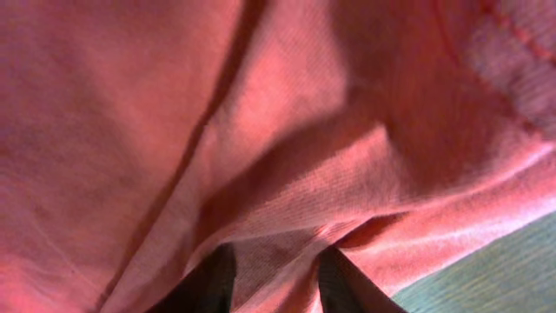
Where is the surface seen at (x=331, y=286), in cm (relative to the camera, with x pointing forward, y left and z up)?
(7.8, -1.6, -3.7)

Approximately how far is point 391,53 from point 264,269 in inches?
2.97

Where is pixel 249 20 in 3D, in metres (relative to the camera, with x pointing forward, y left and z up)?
(0.064, 0.006, 0.031)

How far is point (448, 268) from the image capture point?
0.097 m

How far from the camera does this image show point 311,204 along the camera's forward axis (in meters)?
0.077

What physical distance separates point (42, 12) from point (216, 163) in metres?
0.056

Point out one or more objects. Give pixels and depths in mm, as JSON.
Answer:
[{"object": "T-shirt", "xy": [287, 174], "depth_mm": 76}]

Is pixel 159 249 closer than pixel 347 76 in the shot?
No

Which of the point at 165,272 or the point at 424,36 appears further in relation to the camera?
the point at 165,272

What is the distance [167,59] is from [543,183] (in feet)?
0.325

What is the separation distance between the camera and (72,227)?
10.3 centimetres

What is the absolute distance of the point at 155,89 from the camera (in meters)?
0.074

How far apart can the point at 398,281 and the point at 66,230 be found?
12.1cm

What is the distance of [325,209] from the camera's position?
0.077 meters

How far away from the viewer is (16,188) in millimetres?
97

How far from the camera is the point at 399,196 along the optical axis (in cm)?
7.4

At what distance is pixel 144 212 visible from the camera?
95mm
